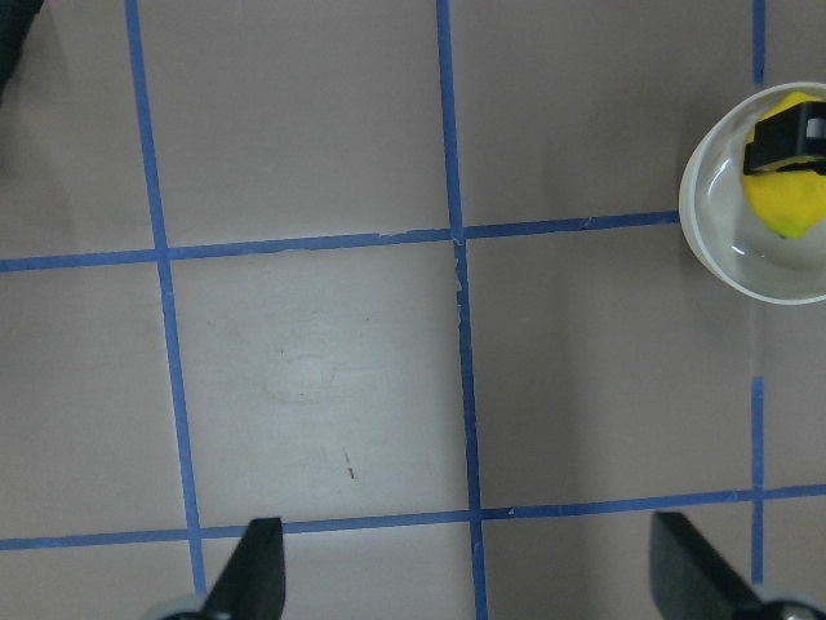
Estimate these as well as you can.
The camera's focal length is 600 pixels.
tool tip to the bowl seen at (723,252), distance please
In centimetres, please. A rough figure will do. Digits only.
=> 41
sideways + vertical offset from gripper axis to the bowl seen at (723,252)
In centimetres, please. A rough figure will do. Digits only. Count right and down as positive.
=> [23, -7]
